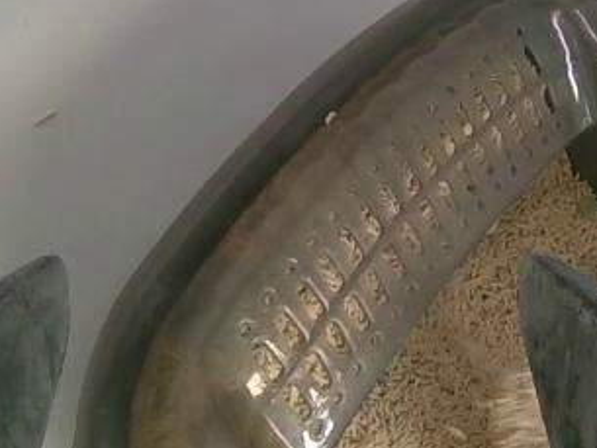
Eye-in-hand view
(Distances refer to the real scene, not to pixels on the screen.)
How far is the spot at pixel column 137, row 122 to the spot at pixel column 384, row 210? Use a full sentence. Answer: The vector from the spot at pixel column 137, row 122 to the spot at pixel column 384, row 210 has a length of 9.0 cm.
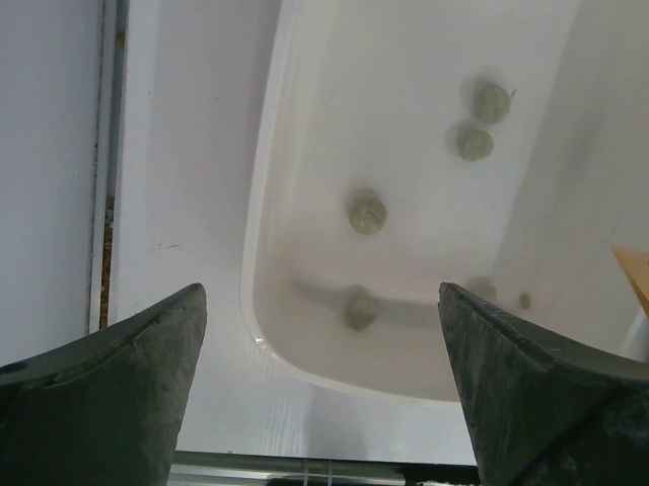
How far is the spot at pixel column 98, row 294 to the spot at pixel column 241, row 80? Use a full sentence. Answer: The vector from the spot at pixel column 98, row 294 to the spot at pixel column 241, row 80 has a length of 23.8 cm.
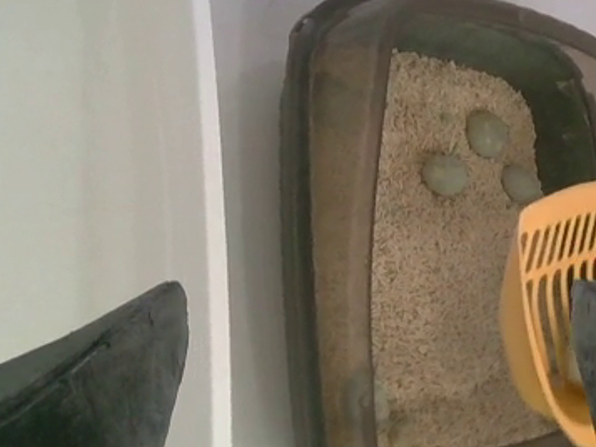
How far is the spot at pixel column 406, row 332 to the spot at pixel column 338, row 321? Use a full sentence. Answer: The vector from the spot at pixel column 406, row 332 to the spot at pixel column 338, row 321 has a length of 10.5 cm.
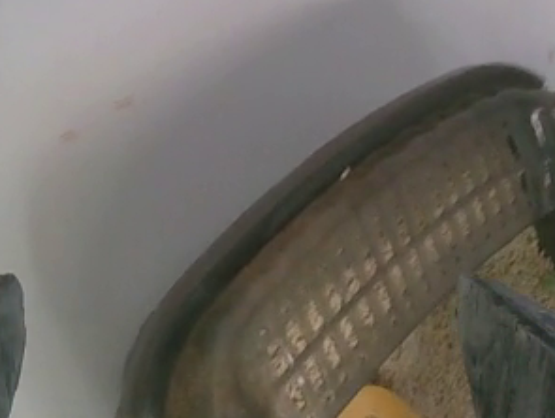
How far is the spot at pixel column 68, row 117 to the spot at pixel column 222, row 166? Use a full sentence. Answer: The vector from the spot at pixel column 68, row 117 to the spot at pixel column 222, row 166 has a length of 6.9 cm.
